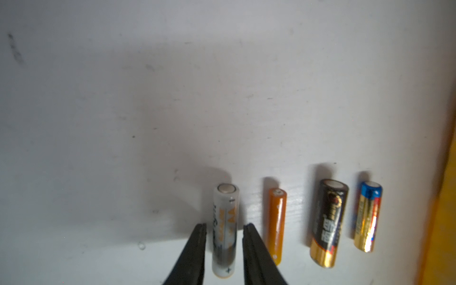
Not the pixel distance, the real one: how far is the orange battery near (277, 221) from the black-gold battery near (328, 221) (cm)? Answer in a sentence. My estimate is 2.9 cm.
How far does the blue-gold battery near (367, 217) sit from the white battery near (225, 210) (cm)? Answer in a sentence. They're about 9.1 cm apart.
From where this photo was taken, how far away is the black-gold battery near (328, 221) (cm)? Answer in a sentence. I'd estimate 9.2 cm.
